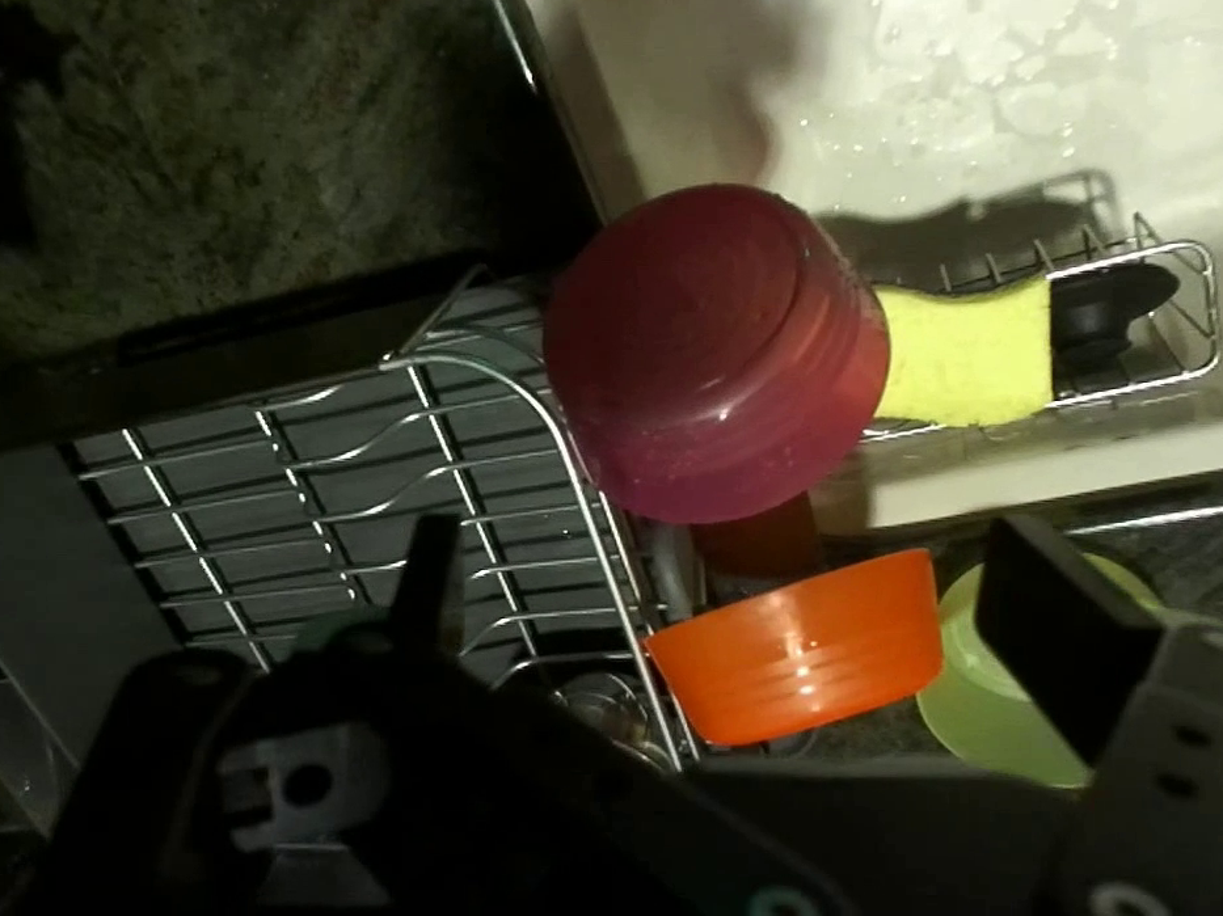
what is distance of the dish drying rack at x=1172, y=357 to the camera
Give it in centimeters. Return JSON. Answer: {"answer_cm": 50.4}
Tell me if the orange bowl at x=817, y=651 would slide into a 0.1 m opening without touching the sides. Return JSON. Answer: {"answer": true}
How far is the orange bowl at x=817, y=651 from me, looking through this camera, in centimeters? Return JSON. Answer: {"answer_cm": 34.3}
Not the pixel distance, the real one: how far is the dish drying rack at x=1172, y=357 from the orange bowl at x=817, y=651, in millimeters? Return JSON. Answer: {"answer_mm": 308}
